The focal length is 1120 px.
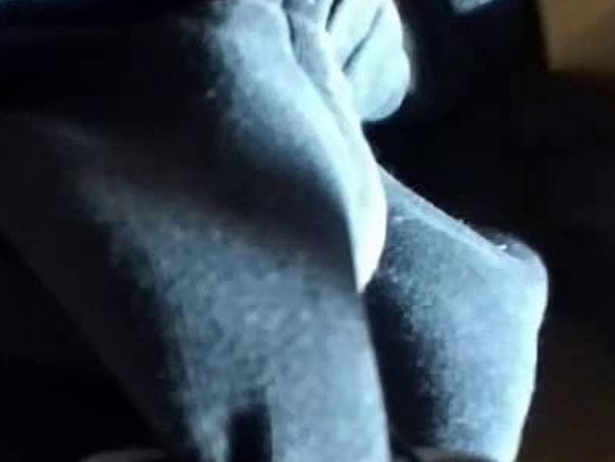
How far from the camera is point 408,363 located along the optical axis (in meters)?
0.16

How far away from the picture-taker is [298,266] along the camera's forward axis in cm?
13.9

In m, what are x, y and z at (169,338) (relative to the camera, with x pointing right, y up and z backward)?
(-0.016, -0.013, -0.134)

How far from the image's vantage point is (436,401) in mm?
158

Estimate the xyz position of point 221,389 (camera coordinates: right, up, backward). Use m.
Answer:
(-0.010, -0.019, -0.133)

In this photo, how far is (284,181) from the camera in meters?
0.14

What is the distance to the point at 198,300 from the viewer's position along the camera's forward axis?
0.445 ft

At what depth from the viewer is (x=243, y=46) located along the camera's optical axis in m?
0.15

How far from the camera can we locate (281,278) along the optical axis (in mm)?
138

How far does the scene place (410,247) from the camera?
0.539 feet

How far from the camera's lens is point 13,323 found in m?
0.15

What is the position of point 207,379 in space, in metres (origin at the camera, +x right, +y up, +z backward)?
(-0.012, -0.018, -0.133)
